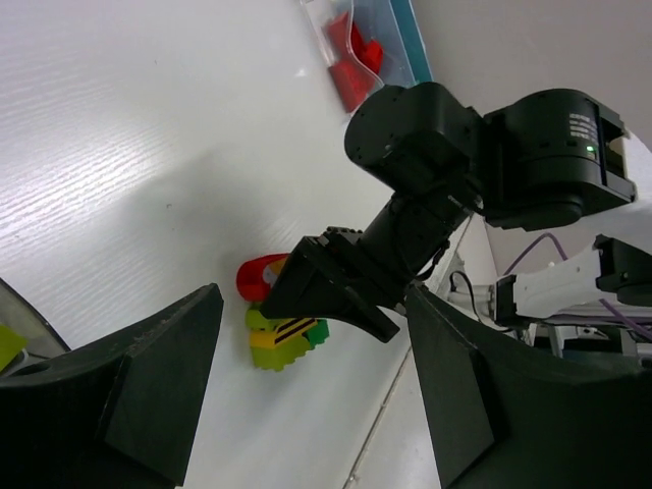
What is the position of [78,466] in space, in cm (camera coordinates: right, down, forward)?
(-4.3, 3.8, 6.8)

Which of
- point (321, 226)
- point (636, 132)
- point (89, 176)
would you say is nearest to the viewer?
point (89, 176)

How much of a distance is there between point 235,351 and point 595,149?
30.8 centimetres

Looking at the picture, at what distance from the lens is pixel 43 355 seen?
0.20 meters

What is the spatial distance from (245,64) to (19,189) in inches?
9.31

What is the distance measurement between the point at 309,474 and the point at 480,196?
13.44 inches

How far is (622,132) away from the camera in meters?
0.26

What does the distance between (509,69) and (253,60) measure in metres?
0.58

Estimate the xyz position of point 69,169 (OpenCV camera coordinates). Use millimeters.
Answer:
(-171, -49, 260)

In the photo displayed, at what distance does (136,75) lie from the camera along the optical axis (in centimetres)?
30.1

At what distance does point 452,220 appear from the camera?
0.28 meters

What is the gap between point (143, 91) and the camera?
30.5 centimetres

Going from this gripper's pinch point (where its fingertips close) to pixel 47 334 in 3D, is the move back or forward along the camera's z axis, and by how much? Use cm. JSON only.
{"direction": "forward", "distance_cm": 4.2}

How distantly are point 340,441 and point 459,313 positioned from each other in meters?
0.41

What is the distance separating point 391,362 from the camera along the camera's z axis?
22.56 inches

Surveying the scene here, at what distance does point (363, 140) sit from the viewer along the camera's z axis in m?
0.25

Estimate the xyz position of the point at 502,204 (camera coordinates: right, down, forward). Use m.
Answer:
(0.104, -0.024, 0.239)

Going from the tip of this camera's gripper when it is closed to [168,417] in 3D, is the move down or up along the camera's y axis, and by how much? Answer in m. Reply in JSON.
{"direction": "down", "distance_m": 0.026}

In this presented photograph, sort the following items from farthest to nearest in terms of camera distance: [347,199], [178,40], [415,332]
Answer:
[347,199] > [178,40] > [415,332]

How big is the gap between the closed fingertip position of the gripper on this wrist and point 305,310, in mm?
177

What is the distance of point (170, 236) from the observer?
0.31m

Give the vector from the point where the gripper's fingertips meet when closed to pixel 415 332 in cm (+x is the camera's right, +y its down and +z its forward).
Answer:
(3.6, 1.1, -1.4)

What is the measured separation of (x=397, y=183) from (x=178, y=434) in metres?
0.20

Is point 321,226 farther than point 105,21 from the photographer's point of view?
Yes

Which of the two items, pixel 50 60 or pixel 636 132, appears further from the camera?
pixel 636 132

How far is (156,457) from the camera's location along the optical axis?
9.5 centimetres

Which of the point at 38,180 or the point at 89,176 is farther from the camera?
the point at 89,176
